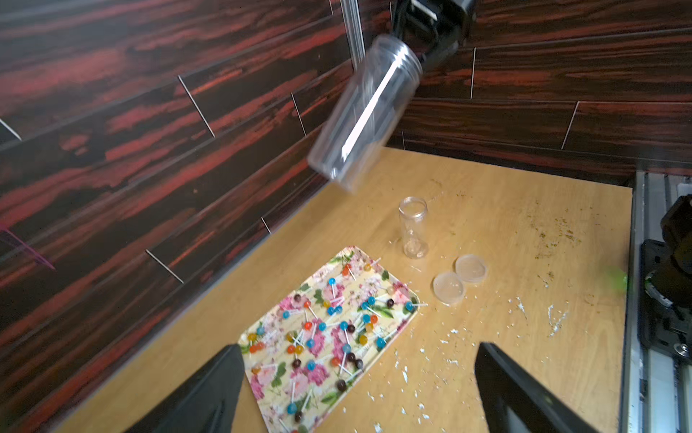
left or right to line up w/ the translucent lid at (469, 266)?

Right, judging by the image.

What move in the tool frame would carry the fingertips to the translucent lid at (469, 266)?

The gripper should go 0.222 m right, 0.200 m down and 0.317 m forward.

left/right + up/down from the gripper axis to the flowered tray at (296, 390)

In the tool frame, pointing the fingers straight at the flowered tray at (296, 390) calls for a shift of 0.091 m left and 0.308 m down.

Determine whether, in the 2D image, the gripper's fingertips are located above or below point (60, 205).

The gripper's fingertips appear below point (60, 205) in the 2D image.

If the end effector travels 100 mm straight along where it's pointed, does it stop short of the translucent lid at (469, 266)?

yes

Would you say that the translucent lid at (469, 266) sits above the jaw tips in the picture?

Yes.

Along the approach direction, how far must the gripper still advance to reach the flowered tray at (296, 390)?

About 0.164 m along the axis.

